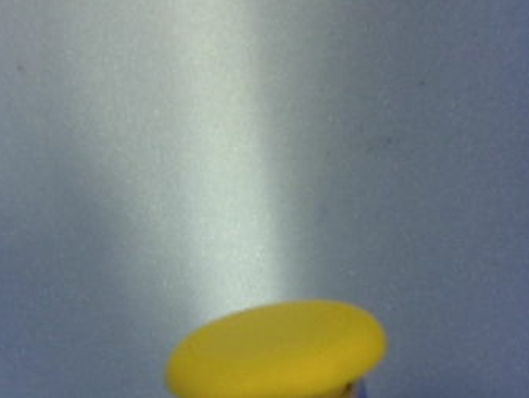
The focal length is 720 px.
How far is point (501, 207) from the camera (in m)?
0.195
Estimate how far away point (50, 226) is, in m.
0.191
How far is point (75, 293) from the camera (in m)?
0.194
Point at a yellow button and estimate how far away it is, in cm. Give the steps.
Position in the image: (279, 356)
Edges: (166, 368), (384, 346)
Size in the image = √((384 - 166)² + (368 - 346)²) = 219 px
Physical size ≈ 4.1 cm
Depth = focal length · physical size / size in the image = 720 · 4.1 / 219 = 13.5 cm
